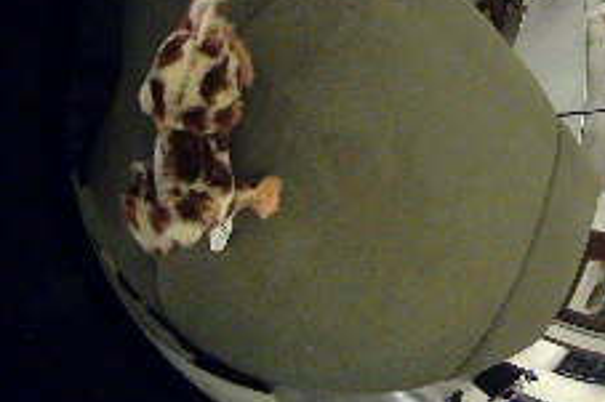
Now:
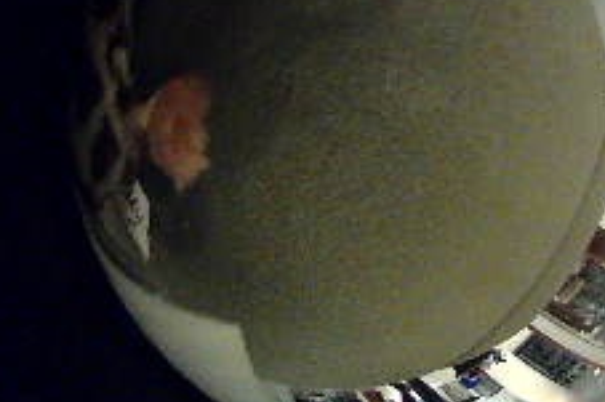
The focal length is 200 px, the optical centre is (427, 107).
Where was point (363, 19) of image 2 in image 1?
[328, 141]
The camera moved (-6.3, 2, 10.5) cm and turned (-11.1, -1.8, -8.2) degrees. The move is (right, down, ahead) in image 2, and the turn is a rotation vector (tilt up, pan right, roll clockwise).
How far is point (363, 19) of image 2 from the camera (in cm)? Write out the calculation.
Same point in image 1: (328, 141)
Lens distortion: too large to triangulate
Depth ≈ 7.5 cm
